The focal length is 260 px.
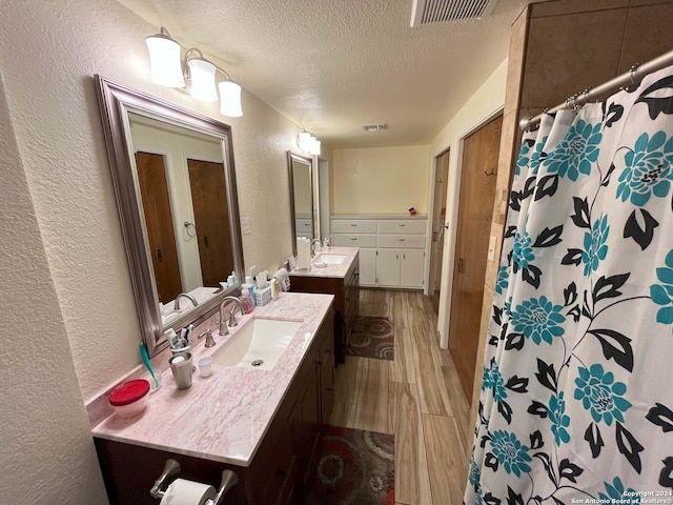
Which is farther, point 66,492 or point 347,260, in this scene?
point 347,260

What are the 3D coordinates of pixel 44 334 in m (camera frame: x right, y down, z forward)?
(-0.75, 0.21, 0.67)

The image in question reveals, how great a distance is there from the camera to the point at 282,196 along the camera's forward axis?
7.52 ft

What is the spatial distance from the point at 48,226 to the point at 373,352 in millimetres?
2499

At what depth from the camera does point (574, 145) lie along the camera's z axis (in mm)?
763

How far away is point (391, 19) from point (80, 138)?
1182 mm

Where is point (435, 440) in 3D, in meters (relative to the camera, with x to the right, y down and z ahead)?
(0.64, 1.22, 1.69)

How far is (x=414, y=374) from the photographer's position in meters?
2.33

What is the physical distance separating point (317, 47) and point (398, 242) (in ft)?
10.2

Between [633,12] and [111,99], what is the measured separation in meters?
1.86

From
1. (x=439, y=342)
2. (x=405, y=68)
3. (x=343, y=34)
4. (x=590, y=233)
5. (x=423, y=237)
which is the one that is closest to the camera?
(x=590, y=233)

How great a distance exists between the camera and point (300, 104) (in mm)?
2025

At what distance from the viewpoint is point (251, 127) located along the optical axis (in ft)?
5.85

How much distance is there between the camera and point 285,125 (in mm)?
2314

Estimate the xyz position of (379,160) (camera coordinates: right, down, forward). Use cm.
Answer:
(68, -147, 418)

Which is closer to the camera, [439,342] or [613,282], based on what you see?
[613,282]

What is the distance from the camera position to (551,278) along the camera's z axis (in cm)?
82

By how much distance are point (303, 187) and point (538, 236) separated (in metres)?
2.35

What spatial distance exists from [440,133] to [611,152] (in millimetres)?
2753

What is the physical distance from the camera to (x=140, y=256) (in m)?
0.99

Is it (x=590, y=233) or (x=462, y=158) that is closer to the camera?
(x=590, y=233)

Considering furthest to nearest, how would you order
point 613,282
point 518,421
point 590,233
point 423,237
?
1. point 423,237
2. point 518,421
3. point 590,233
4. point 613,282

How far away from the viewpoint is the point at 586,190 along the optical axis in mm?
730
